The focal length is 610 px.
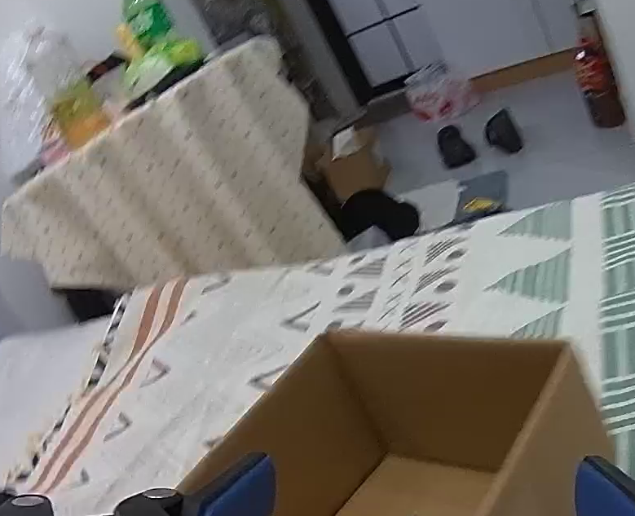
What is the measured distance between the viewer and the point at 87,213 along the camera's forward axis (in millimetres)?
899

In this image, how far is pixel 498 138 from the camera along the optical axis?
190.5cm

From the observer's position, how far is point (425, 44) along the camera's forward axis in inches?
122.64

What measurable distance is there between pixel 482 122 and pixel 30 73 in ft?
5.91

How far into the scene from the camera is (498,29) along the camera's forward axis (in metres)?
2.46

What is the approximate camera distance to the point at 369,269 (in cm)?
61.5

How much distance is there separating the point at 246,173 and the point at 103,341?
356 mm

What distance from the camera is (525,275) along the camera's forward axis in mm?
474

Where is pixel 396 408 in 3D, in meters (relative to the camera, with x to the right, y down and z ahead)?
(0.044, 0.085, 0.335)

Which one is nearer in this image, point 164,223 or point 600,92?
point 164,223

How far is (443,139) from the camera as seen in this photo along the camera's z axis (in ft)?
6.70

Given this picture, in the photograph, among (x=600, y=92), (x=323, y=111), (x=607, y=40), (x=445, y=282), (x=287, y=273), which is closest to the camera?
(x=445, y=282)

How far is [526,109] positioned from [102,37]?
1.55 m

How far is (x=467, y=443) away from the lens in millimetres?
308

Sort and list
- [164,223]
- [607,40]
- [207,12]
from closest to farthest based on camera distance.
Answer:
[164,223], [607,40], [207,12]

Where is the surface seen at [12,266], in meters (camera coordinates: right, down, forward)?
(-0.917, 0.005, 1.660)

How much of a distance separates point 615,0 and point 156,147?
1029 mm

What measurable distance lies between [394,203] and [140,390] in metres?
1.16

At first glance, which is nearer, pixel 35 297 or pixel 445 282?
pixel 445 282

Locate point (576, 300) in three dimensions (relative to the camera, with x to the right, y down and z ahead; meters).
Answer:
(0.187, 0.029, 0.412)

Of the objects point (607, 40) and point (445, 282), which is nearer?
point (445, 282)

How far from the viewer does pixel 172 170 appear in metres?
0.91

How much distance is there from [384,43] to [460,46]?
73.2 centimetres
